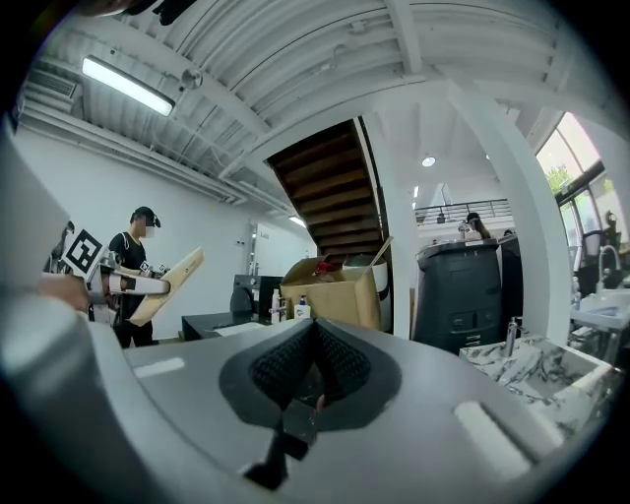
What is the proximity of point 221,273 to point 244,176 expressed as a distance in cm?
175.8

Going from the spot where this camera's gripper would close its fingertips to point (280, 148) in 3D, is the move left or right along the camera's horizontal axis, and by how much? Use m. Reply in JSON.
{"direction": "left", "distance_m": 0.428}

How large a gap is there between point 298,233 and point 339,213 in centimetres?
226.0

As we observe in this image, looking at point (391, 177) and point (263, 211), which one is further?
point (263, 211)

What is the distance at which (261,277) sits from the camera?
138.6 centimetres

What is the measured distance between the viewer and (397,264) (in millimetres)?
832

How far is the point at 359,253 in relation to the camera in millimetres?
2710

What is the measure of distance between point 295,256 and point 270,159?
2.719 meters

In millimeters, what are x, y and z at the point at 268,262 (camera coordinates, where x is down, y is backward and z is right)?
(325, -3328, -1102)

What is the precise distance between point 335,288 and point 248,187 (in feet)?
7.600

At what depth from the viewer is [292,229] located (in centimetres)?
420.3

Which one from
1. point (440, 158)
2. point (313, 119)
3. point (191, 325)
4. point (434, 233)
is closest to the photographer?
point (191, 325)

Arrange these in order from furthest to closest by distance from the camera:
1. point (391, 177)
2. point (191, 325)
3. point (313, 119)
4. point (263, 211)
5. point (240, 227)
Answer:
point (263, 211), point (240, 227), point (313, 119), point (391, 177), point (191, 325)

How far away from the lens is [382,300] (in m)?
1.486

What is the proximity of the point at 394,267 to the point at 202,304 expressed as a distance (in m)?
2.781

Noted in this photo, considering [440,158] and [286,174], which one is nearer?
[286,174]

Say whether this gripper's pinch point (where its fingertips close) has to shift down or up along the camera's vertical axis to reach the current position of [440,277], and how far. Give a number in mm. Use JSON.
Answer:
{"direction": "down", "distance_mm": 125}

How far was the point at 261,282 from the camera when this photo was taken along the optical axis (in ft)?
4.533

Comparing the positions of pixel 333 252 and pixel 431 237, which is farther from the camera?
pixel 431 237

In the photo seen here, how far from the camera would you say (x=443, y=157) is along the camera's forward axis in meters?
3.756

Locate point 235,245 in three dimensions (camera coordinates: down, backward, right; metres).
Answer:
(-0.052, -2.737, -1.588)

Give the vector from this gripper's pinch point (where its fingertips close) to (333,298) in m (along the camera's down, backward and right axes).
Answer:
(0.206, -0.630, 0.094)

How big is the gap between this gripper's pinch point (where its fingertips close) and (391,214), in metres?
0.971

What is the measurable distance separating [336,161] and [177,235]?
2.584 meters

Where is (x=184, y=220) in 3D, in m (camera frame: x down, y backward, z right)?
(-0.460, -1.941, -2.140)

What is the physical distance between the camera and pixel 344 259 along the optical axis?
2.883 metres

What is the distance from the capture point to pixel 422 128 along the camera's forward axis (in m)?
2.880
